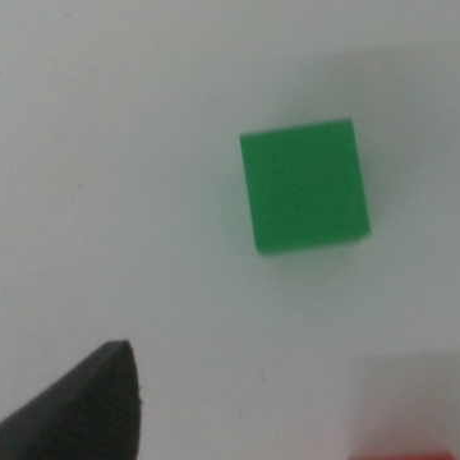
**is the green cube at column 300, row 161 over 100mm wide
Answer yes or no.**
No

